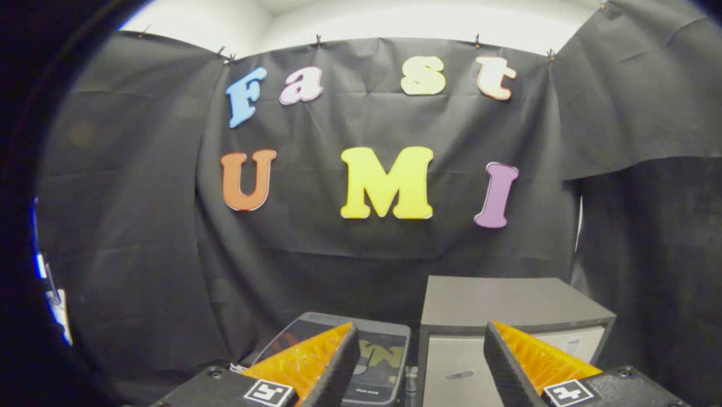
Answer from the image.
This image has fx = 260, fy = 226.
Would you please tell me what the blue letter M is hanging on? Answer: The letter M is actually yellow, not blue, and it is on the black cloth.
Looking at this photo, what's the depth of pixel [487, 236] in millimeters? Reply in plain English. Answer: Around 925 millimeters.
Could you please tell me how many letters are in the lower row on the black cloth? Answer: There are three letters in the lower row.
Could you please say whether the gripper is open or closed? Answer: It is open.
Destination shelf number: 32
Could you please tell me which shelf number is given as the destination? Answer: Shelf number 32.
